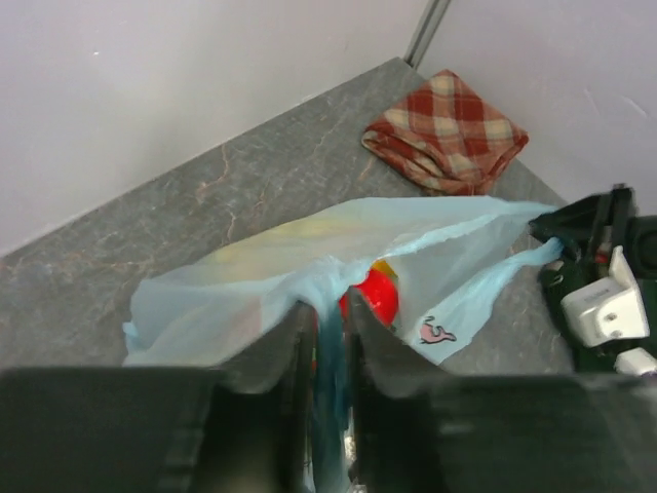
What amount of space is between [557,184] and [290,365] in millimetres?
797

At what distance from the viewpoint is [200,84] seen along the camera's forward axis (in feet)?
1.559

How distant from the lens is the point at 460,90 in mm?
714

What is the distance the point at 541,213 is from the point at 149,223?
1.504 ft

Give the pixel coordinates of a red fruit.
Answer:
(372,295)

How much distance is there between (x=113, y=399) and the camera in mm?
32

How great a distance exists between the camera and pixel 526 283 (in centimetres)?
60.2

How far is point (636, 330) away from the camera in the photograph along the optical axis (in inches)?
11.86

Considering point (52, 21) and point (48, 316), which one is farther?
point (48, 316)

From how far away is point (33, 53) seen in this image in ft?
1.057

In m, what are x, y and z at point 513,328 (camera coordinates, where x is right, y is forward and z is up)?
(0.251, 0.561, -0.113)

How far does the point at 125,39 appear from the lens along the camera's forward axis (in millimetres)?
368

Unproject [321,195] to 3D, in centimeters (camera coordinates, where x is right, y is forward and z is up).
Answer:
(-1.8, 58.6, 7.6)

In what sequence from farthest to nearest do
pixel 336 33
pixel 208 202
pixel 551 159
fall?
pixel 551 159, pixel 336 33, pixel 208 202

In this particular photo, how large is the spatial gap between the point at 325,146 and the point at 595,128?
0.441 m

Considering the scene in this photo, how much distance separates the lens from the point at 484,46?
70.4cm

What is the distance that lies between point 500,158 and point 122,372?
27.93 inches

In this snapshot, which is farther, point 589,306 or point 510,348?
point 510,348
